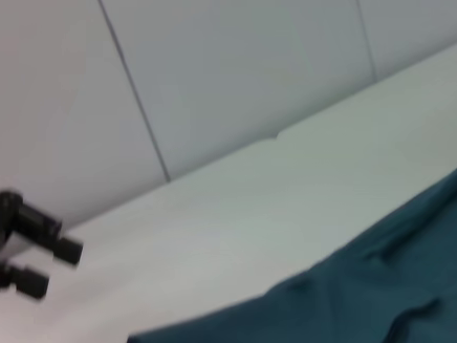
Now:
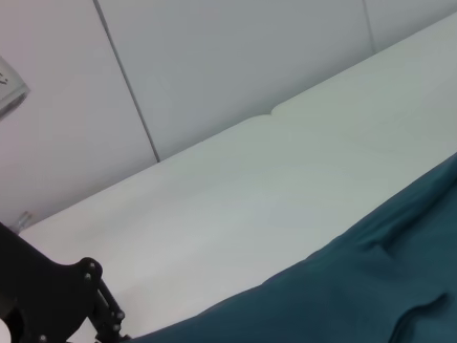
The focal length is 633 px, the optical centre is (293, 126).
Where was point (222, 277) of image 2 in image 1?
[229, 285]
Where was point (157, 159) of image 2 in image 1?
[167, 179]
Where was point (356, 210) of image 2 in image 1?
[356, 225]
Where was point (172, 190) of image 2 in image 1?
[181, 207]
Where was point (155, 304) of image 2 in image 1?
[166, 310]
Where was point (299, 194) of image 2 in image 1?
[302, 211]
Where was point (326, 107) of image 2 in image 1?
[328, 131]
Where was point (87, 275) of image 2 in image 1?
moved
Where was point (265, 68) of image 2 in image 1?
[271, 94]
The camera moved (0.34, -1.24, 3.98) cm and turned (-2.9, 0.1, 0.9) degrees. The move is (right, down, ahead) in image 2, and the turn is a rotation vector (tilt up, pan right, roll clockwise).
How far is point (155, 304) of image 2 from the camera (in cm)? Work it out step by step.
Match in image 1: (166, 310)
Lens distortion: small
Corrected for the turn = (166, 310) rotated by (2.9, -0.1, -0.9) degrees = (169, 278)
Disparity in y = 278 - 304 = -26 px
Pixels from centre = 278 - 126 = 152 px
Depth = (focal length * move down - pixels from centre * move ahead) / disparity = (633 * (-1.24) - 152 * 3.98) / (-26) = (-784.92 - 604.96) / (-26) = -1389.88 / (-26) = 53.5 cm
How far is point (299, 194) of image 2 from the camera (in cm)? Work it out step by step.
Match in image 1: (302, 211)
Lens distortion: small
Corrected for the turn = (302, 211) rotated by (2.9, -0.1, -0.9) degrees = (302, 178)
Disparity in y = 178 - 194 = -16 px
Pixels from centre = 178 - 126 = 52 px
Depth = (focal length * move down - pixels from centre * move ahead) / disparity = (633 * (-1.24) - 52 * 3.98) / (-16) = (-784.92 - 206.96) / (-16) = -991.88 / (-16) = 62.0 cm
